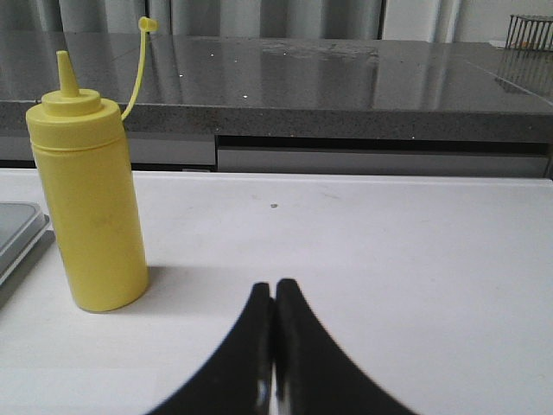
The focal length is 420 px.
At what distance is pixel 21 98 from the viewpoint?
55.2 cm

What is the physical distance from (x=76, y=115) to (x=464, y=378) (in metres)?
0.322

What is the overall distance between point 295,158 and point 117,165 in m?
0.312

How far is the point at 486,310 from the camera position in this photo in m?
0.359

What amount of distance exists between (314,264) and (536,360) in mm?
190

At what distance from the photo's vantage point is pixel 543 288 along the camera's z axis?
1.261 feet

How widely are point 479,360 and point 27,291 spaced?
370 mm

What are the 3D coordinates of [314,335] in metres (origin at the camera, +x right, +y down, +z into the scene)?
(0.008, 0.027, 0.085)

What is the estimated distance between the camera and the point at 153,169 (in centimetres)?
60.4

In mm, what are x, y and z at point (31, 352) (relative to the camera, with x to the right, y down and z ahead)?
(-177, 113, 314)

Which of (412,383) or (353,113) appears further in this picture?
(353,113)

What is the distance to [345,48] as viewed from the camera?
95.0 cm

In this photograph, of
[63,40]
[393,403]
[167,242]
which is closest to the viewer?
[393,403]

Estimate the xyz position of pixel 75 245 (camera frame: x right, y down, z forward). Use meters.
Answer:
(-0.150, 0.036, 0.325)

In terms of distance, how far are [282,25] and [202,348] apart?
0.987 metres

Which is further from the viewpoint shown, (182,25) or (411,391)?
(182,25)

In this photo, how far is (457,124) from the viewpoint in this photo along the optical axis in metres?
0.544

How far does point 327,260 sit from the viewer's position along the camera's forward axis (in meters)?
0.418

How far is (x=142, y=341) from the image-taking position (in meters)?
0.324

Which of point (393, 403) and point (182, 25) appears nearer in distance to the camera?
point (393, 403)

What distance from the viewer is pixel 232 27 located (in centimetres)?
111.4

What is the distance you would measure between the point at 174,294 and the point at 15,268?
0.156 meters

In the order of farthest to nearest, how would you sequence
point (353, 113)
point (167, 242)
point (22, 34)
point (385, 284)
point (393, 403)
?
1. point (22, 34)
2. point (353, 113)
3. point (167, 242)
4. point (385, 284)
5. point (393, 403)
